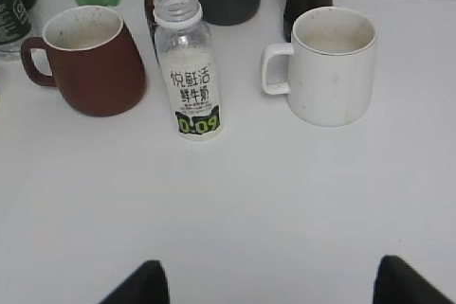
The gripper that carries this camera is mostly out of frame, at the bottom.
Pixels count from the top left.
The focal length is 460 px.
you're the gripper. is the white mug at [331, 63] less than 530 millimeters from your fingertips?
yes
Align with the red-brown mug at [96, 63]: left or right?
Going by the photo, left.
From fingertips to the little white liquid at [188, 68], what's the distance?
I'd put it at 0.321 meters.
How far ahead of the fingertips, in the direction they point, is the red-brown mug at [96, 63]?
That'd be 0.357 meters.
